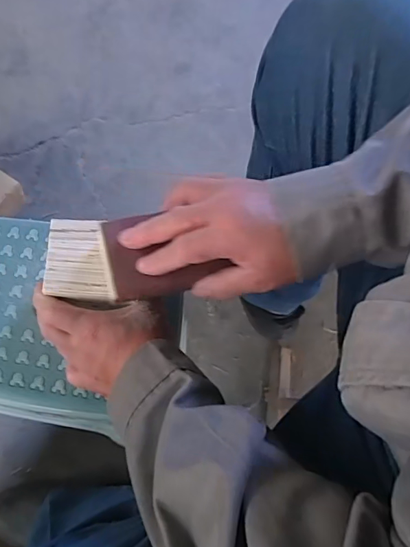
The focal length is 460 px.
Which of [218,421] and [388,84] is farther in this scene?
[388,84]

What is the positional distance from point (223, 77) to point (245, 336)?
58.0 centimetres

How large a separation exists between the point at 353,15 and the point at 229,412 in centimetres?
38.1

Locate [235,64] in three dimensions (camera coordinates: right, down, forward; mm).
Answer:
(51, -460, 1063)

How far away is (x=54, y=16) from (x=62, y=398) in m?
0.968

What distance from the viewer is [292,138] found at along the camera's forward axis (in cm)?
50.4

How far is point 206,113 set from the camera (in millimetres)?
1008

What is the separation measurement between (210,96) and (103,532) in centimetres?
90.3

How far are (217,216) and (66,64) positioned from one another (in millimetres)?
828

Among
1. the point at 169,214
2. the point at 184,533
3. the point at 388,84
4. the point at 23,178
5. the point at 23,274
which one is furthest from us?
the point at 23,178

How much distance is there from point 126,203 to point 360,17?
0.535 meters

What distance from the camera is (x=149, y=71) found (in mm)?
1037

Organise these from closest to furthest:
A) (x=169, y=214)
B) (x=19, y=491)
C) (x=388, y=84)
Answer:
(x=169, y=214)
(x=388, y=84)
(x=19, y=491)

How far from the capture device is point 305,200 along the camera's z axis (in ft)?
1.193

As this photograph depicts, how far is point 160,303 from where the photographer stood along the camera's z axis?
43.6 cm

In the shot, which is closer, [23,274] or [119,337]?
[119,337]

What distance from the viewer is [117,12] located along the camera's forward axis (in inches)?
43.22

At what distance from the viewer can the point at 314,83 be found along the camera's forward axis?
1.588 feet

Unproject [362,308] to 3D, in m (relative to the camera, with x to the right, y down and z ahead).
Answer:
(0.083, 0.021, 0.280)

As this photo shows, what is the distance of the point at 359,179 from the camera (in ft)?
1.182

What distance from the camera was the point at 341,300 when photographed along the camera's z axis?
47.8 centimetres

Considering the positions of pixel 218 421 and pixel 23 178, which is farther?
pixel 23 178

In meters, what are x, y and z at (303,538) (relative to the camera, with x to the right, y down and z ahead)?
(0.048, 0.141, 0.254)
